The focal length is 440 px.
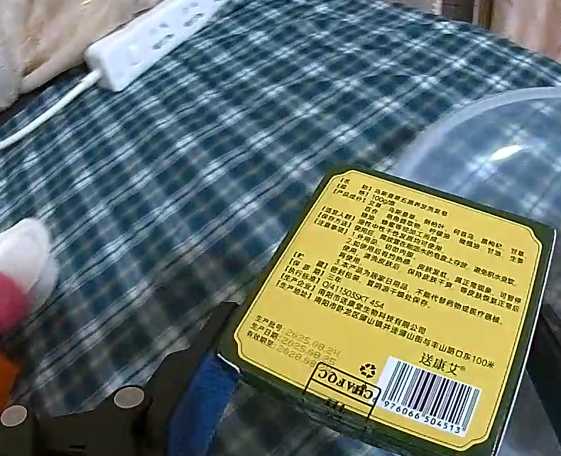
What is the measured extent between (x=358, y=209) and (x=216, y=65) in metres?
0.285

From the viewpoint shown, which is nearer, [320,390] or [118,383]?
[320,390]

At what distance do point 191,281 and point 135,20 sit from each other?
0.864 ft

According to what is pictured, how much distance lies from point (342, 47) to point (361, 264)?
27.8 centimetres

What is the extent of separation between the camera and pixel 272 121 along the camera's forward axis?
291 mm

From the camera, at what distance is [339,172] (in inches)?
4.64

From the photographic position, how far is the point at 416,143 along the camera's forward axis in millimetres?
206

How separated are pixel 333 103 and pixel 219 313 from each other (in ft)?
0.704

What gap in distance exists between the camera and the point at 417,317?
0.298 ft

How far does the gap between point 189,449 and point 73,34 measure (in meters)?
0.411

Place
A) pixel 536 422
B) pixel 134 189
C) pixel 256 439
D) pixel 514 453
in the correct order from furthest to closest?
pixel 134 189 → pixel 256 439 → pixel 536 422 → pixel 514 453

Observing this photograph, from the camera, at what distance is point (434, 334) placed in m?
0.088

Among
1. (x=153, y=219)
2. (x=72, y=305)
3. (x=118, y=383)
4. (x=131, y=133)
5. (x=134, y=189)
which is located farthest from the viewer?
(x=131, y=133)

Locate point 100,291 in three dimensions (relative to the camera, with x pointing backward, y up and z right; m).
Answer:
(-0.236, -0.037, -0.105)

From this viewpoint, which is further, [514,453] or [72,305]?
[72,305]

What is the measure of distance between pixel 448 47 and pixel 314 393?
0.305m

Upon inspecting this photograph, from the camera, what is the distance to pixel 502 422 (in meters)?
0.074

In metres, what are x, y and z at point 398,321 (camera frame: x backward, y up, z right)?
(-0.091, -0.021, 0.025)

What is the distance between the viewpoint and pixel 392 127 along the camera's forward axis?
10.25 inches

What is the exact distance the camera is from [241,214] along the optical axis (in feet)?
0.803

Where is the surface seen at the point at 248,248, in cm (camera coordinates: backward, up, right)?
(-22.9, -1.1, -1.7)

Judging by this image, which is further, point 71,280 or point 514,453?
point 71,280

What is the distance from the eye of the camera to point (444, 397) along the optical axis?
0.262ft
